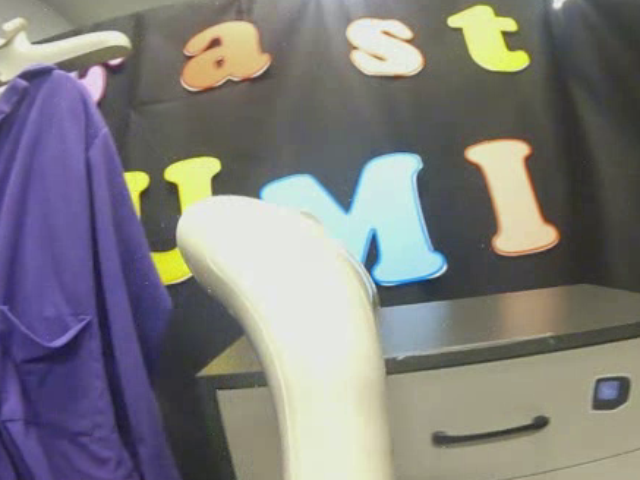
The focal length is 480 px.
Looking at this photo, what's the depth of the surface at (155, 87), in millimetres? About 1126 millimetres from the camera.
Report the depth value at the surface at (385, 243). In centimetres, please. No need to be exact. 98 centimetres, roughly.
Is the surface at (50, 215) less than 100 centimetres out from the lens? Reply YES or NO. YES
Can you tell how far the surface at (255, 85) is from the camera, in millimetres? Maybe 1108 millimetres.
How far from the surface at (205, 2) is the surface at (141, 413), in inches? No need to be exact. That's roughly 50 inches.
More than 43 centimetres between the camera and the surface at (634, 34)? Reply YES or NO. YES
